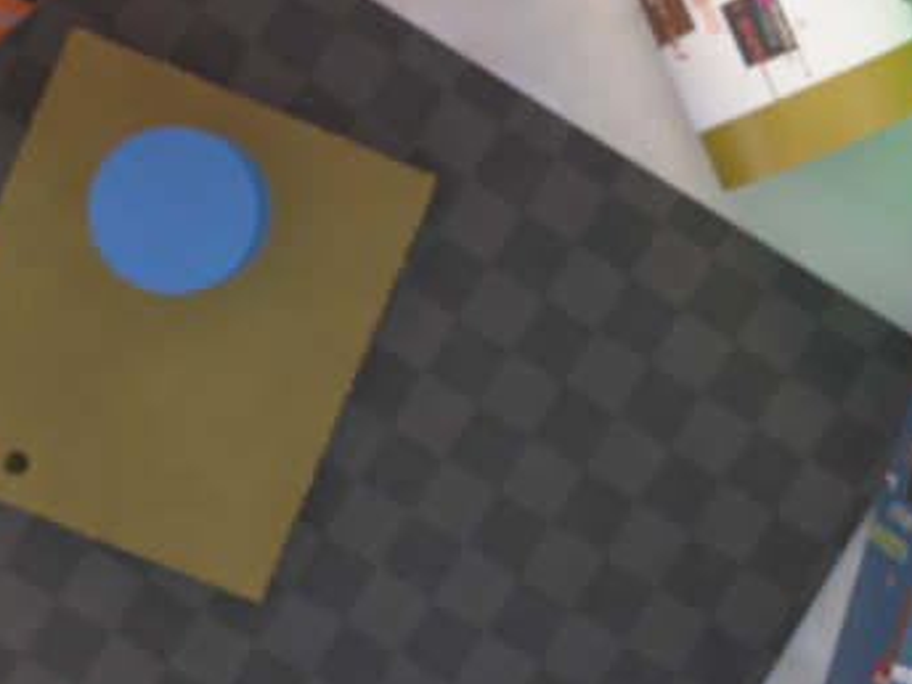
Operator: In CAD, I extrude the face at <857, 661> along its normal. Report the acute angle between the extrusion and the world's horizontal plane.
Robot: 0 degrees
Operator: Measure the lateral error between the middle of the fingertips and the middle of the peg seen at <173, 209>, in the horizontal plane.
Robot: 6.8 centimeters
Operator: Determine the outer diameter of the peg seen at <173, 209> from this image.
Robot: 3.7 centimeters
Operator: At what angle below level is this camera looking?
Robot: 85 degrees
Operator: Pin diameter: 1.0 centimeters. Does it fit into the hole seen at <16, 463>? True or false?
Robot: False
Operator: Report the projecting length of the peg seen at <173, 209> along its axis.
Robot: 2.5 centimeters
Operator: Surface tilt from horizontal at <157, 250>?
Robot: 0 degrees
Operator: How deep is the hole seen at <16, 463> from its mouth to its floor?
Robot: 0.8 centimeters
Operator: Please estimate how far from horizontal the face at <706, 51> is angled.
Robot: 52 degrees
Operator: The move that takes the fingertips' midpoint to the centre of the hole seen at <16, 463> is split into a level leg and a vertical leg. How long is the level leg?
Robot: 10.8 centimeters
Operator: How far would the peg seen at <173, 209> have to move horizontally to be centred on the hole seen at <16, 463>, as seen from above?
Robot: 7.2 centimeters
